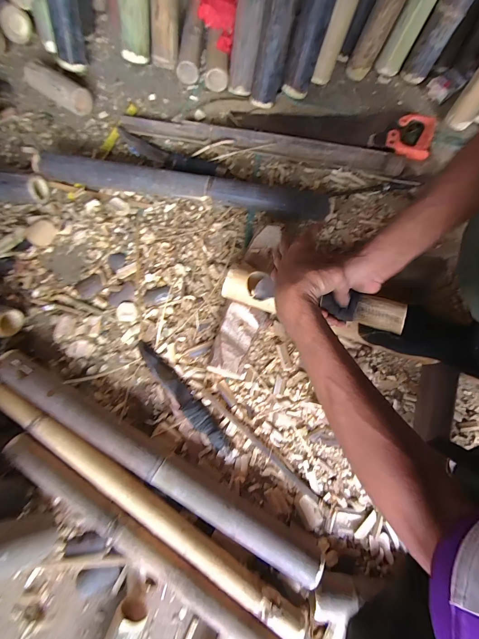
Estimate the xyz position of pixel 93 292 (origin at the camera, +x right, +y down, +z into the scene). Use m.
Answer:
(-0.310, -0.057, 0.577)

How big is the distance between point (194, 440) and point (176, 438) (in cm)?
3.5

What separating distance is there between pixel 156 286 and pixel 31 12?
2.433 feet

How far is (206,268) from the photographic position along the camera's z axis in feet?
1.966

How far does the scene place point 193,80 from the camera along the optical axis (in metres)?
0.689

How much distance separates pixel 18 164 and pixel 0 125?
0.122m

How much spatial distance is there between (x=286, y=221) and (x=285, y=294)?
1.255 ft

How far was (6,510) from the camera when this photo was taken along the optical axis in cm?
43.4

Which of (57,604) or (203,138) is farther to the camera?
(203,138)

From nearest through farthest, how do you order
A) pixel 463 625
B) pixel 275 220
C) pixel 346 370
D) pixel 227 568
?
pixel 463 625, pixel 346 370, pixel 227 568, pixel 275 220

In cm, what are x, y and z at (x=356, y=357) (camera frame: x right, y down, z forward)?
(24.2, 7.9, 55.8)

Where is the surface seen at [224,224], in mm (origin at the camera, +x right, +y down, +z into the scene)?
(-35, -219, 623)

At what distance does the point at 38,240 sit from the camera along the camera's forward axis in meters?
0.585

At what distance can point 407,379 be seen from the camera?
55.4 cm

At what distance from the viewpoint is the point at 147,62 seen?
69.0cm

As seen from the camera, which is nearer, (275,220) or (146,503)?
(146,503)

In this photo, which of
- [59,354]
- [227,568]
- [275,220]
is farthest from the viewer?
[275,220]

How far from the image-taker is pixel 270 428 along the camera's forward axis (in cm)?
52.5

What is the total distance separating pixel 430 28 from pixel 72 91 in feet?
2.760

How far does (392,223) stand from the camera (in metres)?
0.348

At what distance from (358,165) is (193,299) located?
0.512 meters

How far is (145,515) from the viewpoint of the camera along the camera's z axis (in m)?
0.453

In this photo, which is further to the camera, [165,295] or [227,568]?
[165,295]
